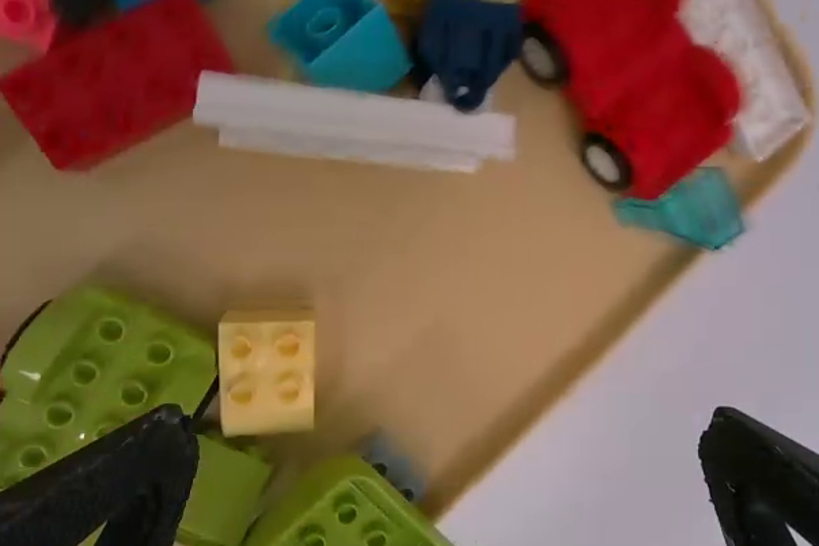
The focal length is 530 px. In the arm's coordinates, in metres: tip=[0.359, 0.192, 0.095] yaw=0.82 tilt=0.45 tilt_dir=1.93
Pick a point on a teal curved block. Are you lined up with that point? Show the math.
Teal curved block: at (340, 35)
Where the gripper would land: (380, 312)
Gap right in the picture ≈ -0.016 m
Gap up in the picture ≈ 0.100 m
Picture right, in the arm's axes = (cos(yaw), sin(yaw)) = (cos(0.82), sin(0.82)) = (0.682, 0.731)
Picture up, in the arm's axes = (-sin(yaw), cos(yaw)) = (-0.731, 0.682)
Move = gap right × picture right + gap up × picture up = -0.016 × (0.682, 0.731) + 0.100 × (-0.731, 0.682) = (-0.084, 0.057) m
Goal = tip + move = (0.359, 0.192) + (-0.084, 0.057) = (0.275, 0.249) m
Distance to move = √((-0.084)² + 0.057²) = 0.102 m
Lined up (within 0.02 m)? 0.102 ≥ 0.02, so no
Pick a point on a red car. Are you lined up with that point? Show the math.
Red car: at (656, 97)
Where the gripper would land: (380, 312)
Gap right in the picture ≈ 0.103 m
Gap up in the picture ≈ 0.085 m
Picture right, in the arm's axes = (cos(yaw), sin(yaw)) = (cos(0.82), sin(0.82)) = (0.682, 0.731)
Picture up, in the arm's axes = (-sin(yaw), cos(yaw)) = (-0.731, 0.682)
Move = gap right × picture right + gap up × picture up = 0.103 × (0.682, 0.731) + 0.085 × (-0.731, 0.682) = (0.008, 0.133) m
Goal = tip + move = (0.359, 0.192) + (0.008, 0.133) = (0.367, 0.325) m
Distance to move = √(0.008² + 0.133²) = 0.133 m
Lined up (within 0.02 m)? 0.133 ≥ 0.02, so no
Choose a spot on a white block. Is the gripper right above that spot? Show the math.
White block: at (723, 15)
Where the gripper would land: (380, 312)
Gap right in the picture ≈ 0.139 m
Gap up in the picture ≈ 0.122 m
Picture right, in the arm's axes = (cos(yaw), sin(yaw)) = (cos(0.82), sin(0.82)) = (0.682, 0.731)
Picture up, in the arm's axes = (-sin(yaw), cos(yaw)) = (-0.731, 0.682)
Move = gap right × picture right + gap up × picture up = 0.139 × (0.682, 0.731) + 0.122 × (-0.731, 0.682) = (0.006, 0.185) m
Goal = tip + move = (0.359, 0.192) + (0.006, 0.185) = (0.365, 0.377) m
Distance to move = √(0.006² + 0.185²) = 0.185 m
Lined up (within 0.02 m)? 0.185 ≥ 0.02, so no
